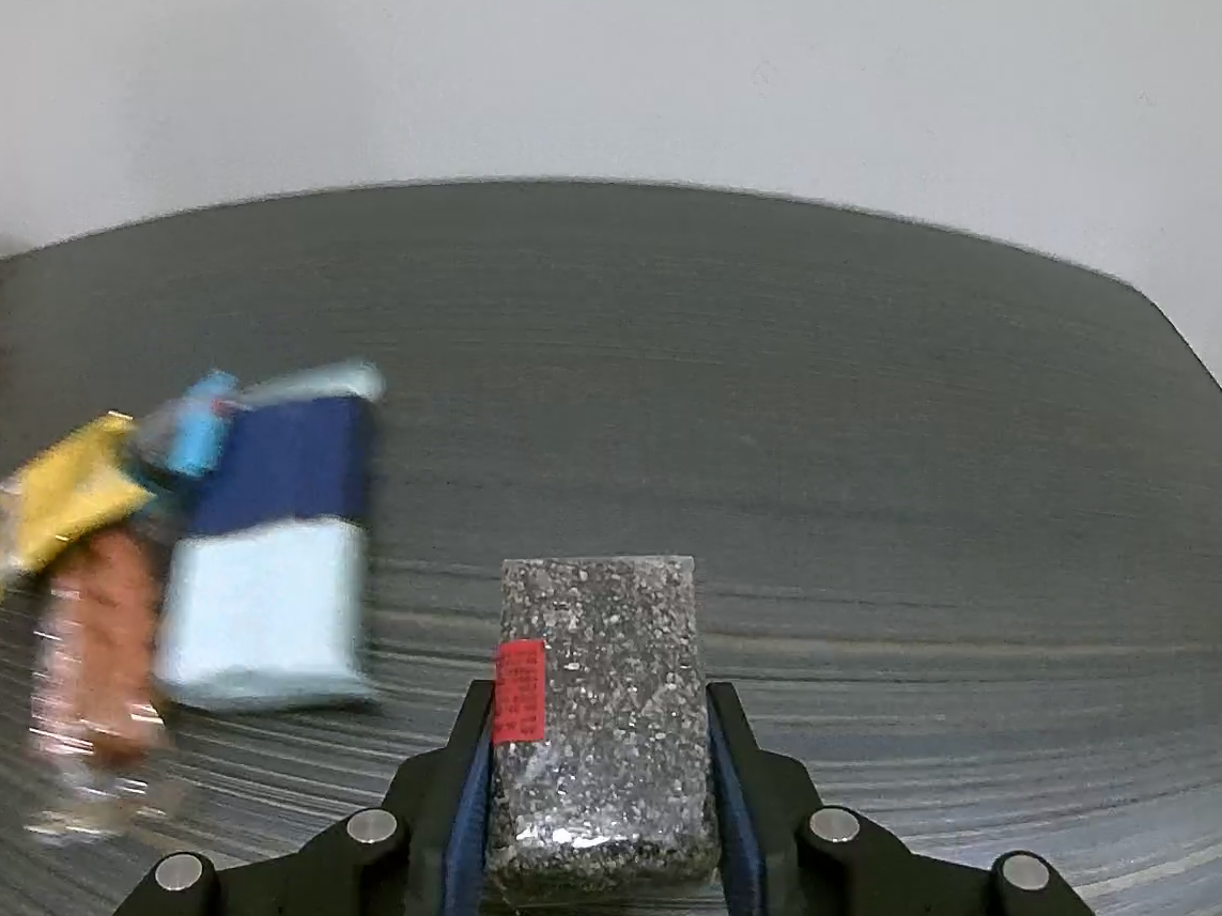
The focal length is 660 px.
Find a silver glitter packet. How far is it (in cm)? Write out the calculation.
Position in the image: (600, 749)
Edge pixels: (493, 735), (707, 730)
Span in the image = √((707 - 493)² + (735 - 730)²) = 214 px
Physical span ≈ 3.5 cm
Distance = focal length · physical span / span in the image = 660 · 3.5 / 214 = 10.8 cm
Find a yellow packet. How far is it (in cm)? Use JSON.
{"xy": [71, 488], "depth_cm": 16.8}
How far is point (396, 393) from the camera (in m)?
0.23
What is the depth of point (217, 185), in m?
0.36
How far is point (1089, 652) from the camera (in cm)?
16.5
